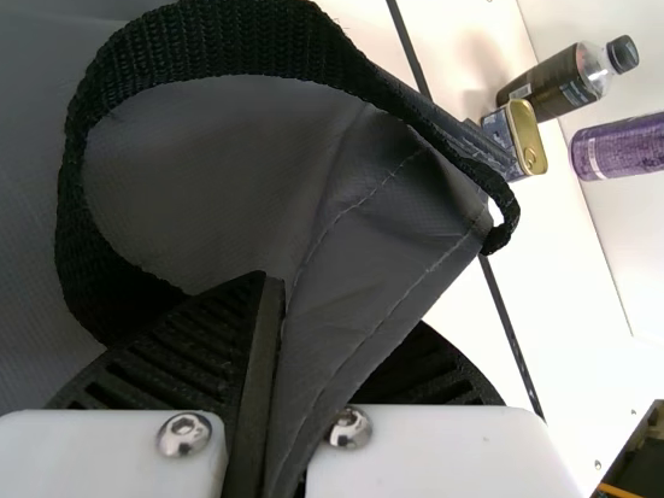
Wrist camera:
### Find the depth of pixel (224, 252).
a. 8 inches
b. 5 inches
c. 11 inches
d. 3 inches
c

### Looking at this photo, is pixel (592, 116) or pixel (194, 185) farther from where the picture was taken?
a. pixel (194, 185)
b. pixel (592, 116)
b

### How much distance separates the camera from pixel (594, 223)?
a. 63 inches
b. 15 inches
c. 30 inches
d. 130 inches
c

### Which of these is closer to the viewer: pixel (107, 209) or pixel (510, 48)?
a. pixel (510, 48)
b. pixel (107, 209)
b

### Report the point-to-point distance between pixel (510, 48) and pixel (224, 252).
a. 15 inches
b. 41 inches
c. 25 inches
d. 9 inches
c

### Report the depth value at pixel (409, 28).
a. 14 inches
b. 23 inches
b

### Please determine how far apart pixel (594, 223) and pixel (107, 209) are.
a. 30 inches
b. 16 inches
a

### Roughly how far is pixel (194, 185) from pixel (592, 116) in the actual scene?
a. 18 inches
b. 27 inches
b

